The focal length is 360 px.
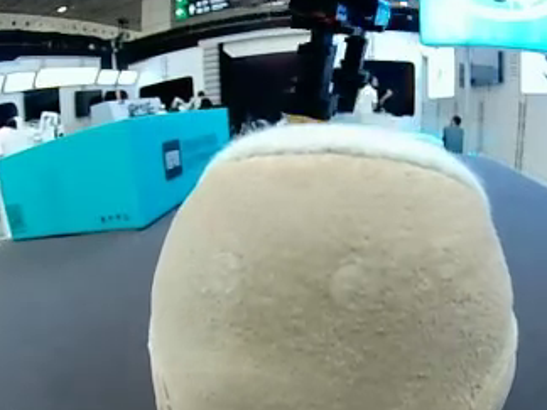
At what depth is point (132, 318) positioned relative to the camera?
0.768 feet

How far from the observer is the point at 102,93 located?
6236 mm

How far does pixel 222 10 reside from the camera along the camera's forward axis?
559.1cm

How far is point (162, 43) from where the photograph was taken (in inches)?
233.89

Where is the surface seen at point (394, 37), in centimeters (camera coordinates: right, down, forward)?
(204.9, -323.7, 593.3)

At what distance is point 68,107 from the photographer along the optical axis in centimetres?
586.2

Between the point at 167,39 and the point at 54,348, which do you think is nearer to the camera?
the point at 54,348

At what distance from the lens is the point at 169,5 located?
5855 mm

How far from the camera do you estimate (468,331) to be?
4.5 cm

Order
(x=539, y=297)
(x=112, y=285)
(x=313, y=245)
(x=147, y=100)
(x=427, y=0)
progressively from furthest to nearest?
(x=147, y=100), (x=427, y=0), (x=112, y=285), (x=539, y=297), (x=313, y=245)

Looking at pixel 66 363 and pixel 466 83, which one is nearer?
pixel 66 363

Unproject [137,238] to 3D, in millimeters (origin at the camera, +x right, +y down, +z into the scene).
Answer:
(-163, 33, 404)

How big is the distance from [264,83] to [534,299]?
5.837 meters

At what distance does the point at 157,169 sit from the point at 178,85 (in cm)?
579.7

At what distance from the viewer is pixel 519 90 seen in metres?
3.914

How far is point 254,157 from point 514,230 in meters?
0.384

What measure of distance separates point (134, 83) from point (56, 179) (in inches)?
261.54

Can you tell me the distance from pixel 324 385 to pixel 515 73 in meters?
5.442

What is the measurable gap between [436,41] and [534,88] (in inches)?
138.49

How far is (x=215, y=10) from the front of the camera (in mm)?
5575

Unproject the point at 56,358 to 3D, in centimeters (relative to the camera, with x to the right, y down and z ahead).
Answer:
(-15.0, 9.0, 19.1)

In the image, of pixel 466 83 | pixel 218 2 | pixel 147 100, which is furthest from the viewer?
pixel 147 100

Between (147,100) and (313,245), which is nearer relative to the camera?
(313,245)
